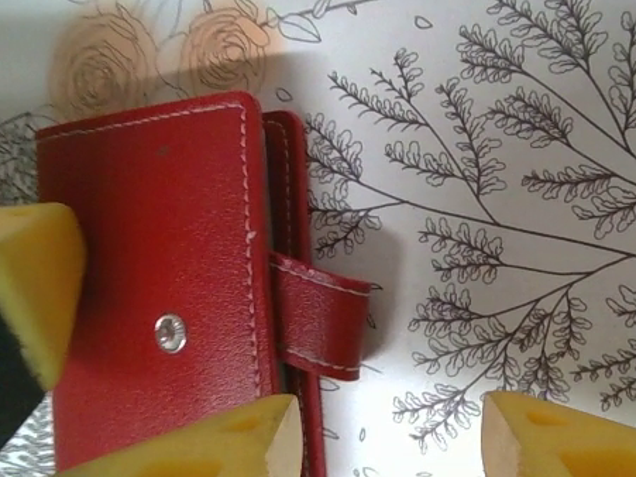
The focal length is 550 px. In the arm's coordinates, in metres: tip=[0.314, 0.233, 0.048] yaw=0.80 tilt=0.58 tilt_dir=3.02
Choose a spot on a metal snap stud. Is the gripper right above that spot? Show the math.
Metal snap stud: pixel (169, 328)
Going straight down, the gripper lands at: (442, 368)
Gap right in the picture ≈ -0.058 m
Gap up in the picture ≈ 0.009 m
Picture right, in the arm's axes = (cos(yaw), sin(yaw)) = (cos(0.80), sin(0.80)) = (0.697, 0.717)
Picture up, in the arm's axes = (-sin(yaw), cos(yaw)) = (-0.717, 0.697)
Move = gap right × picture right + gap up × picture up = -0.058 × (0.697, 0.717) + 0.009 × (-0.717, 0.697) = (-0.047, -0.035) m
Target = tip + move = (0.314, 0.233) + (-0.047, -0.035) = (0.267, 0.198) m
Distance to move = √((-0.047)² + (-0.035)²) = 0.059 m
Lined up (within 0.02 m)? 0.059 ≥ 0.02, so no
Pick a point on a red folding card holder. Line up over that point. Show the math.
Red folding card holder: pixel (200, 311)
Going straight down, the gripper lands at: (442, 368)
Gap right in the picture ≈ -0.049 m
Gap up in the picture ≈ 0.014 m
Picture right, in the arm's axes = (cos(yaw), sin(yaw)) = (cos(0.80), sin(0.80)) = (0.697, 0.717)
Picture up, in the arm's axes = (-sin(yaw), cos(yaw)) = (-0.717, 0.697)
Move = gap right × picture right + gap up × picture up = -0.049 × (0.697, 0.717) + 0.014 × (-0.717, 0.697) = (-0.044, -0.025) m
Target = tip + move = (0.314, 0.233) + (-0.044, -0.025) = (0.270, 0.208) m
Distance to move = √((-0.044)² + (-0.025)²) = 0.051 m
Lined up to begin with (within 0.02 m)? 0.051 ≥ 0.02, so no
